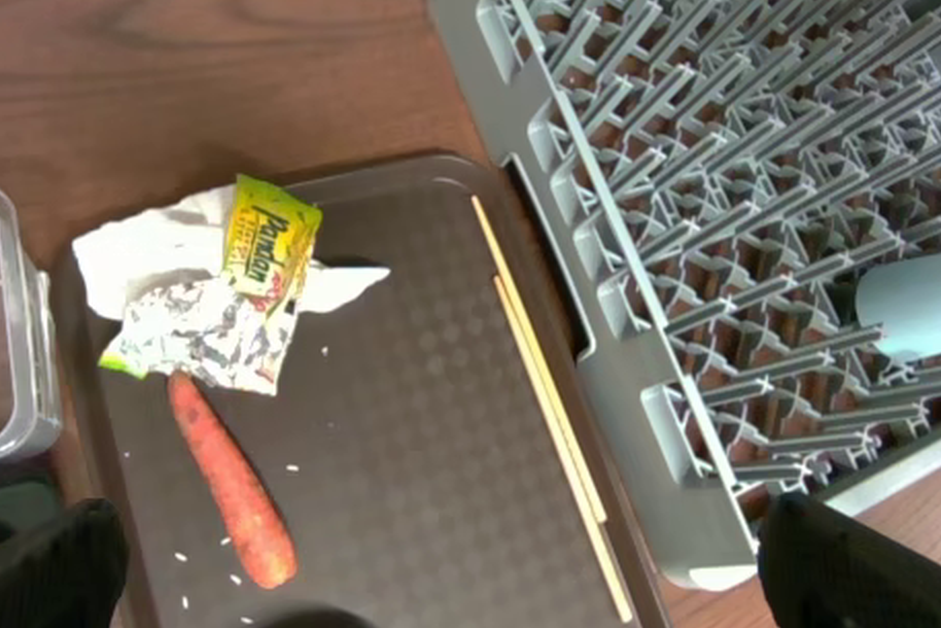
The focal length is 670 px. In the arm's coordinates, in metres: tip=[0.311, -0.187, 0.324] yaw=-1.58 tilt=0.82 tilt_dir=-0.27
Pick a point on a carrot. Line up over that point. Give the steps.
Carrot: at (262, 542)
Going straight down, the gripper lands at: (288, 523)
Offset right in the picture ≈ -0.015 m
Offset up in the picture ≈ -0.010 m
Picture right, in the arm's axes = (cos(yaw), sin(yaw)) = (cos(-1.58), sin(-1.58)) = (-0.009, -1.000)
Picture up, in the arm's axes = (-sin(yaw), cos(yaw)) = (1.000, -0.009)
Move = offset right · picture right + offset up · picture up = -0.015 · (-0.009, -1.000) + (-0.010) · (1.000, -0.009) = (-0.010, 0.015) m
New position = tip + move = (0.311, -0.187) + (-0.010, 0.015) = (0.301, -0.172) m
Distance to move = √((-0.010)² + 0.015²) = 0.018 m
Lined up before the move (within 0.02 m)? 0.018 < 0.02, so yes
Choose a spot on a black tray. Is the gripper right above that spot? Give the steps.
Black tray: at (427, 507)
Going straight down, the gripper lands at: (288, 523)
Offset right in the picture ≈ 0.083 m
Offset up in the picture ≈ 0.010 m
Picture right, in the arm's axes = (cos(yaw), sin(yaw)) = (cos(-1.58), sin(-1.58)) = (-0.009, -1.000)
Picture up, in the arm's axes = (-sin(yaw), cos(yaw)) = (1.000, -0.009)
Move = offset right · picture right + offset up · picture up = 0.083 · (-0.009, -1.000) + 0.010 · (1.000, -0.009) = (0.009, -0.083) m
New position = tip + move = (0.311, -0.187) + (0.009, -0.083) = (0.320, -0.270) m
Distance to move = √(0.009² + (-0.083)²) = 0.083 m
Lined up (within 0.02 m)? 0.083 ≥ 0.02, so no
